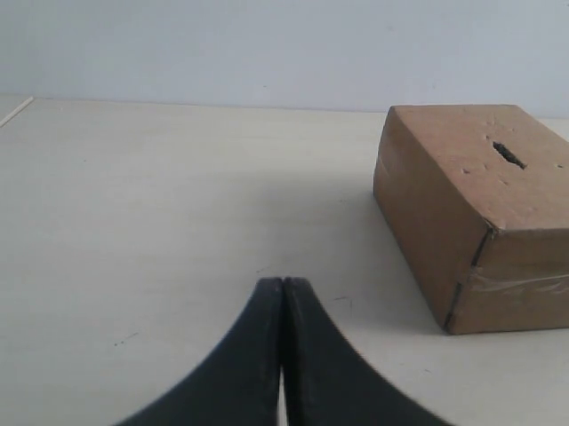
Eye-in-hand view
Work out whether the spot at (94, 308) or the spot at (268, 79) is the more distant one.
the spot at (268, 79)
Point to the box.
(471, 221)
